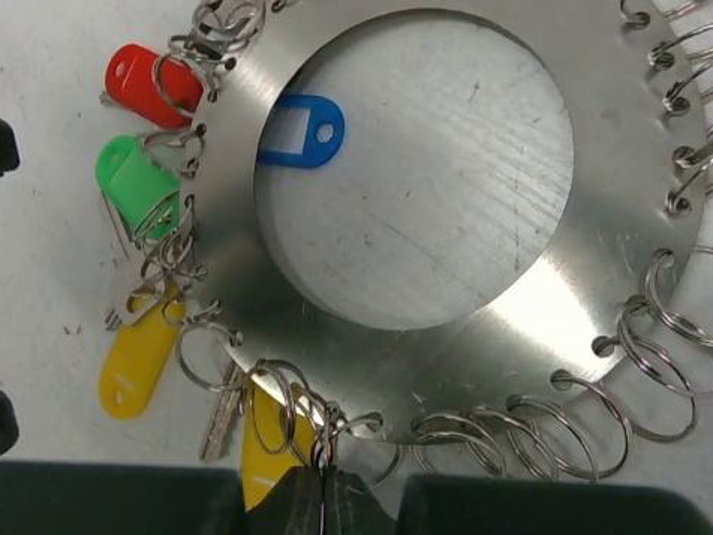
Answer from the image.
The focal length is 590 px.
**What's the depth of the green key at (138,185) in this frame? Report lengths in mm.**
189 millimetres

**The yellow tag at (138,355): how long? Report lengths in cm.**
3.9 centimetres

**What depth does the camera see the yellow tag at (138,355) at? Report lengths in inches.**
7.3 inches

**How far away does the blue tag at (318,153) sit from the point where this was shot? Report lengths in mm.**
165 millimetres

